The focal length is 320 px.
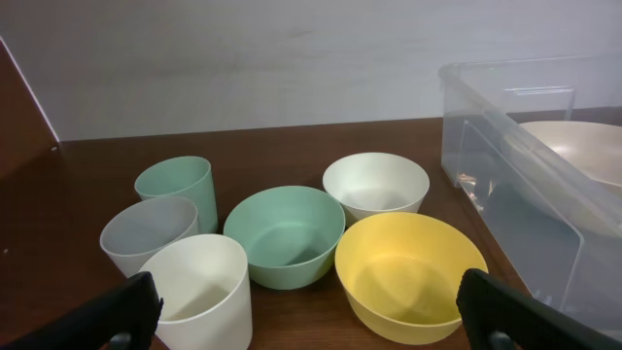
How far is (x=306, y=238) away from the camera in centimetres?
35.0

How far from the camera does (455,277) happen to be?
27.9 centimetres

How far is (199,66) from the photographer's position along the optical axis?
1.877 ft

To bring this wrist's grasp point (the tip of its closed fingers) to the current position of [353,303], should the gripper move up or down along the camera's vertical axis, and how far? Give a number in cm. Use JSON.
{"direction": "down", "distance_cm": 6.6}

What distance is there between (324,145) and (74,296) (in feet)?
1.273

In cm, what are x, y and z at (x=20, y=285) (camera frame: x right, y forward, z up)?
(-30.6, 32.9, -11.5)

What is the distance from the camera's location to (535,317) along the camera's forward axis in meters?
0.065

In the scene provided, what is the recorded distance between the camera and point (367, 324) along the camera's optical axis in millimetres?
247

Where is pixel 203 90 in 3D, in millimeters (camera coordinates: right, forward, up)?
(-206, 595, 160)

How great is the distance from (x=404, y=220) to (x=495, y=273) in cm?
9.6

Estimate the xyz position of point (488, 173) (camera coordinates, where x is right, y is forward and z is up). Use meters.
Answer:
(0.180, 0.321, 0.002)

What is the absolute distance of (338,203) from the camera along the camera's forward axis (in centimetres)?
32.3

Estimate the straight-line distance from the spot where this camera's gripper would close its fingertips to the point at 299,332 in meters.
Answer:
0.193

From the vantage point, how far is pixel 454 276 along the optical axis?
0.280m

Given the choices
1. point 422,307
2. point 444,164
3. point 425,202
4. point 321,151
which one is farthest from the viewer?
point 321,151

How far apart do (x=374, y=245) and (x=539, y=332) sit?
0.250 m

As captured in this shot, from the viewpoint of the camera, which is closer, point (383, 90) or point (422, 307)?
point (422, 307)

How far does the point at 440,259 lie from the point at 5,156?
0.720 m

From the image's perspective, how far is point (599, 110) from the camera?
431 mm

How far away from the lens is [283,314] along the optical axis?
0.277m

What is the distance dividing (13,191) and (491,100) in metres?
0.732

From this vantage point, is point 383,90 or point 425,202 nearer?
point 425,202

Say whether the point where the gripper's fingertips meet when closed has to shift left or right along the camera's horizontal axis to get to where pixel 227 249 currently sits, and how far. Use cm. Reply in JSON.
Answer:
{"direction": "left", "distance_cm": 6.5}

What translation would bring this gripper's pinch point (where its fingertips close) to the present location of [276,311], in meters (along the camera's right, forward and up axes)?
(-0.031, 0.185, -0.087)

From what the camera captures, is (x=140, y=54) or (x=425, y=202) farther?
(x=140, y=54)

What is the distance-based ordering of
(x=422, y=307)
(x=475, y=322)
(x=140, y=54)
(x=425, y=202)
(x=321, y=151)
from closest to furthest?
(x=475, y=322) < (x=422, y=307) < (x=425, y=202) < (x=321, y=151) < (x=140, y=54)

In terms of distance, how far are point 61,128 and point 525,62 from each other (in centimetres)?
82.5
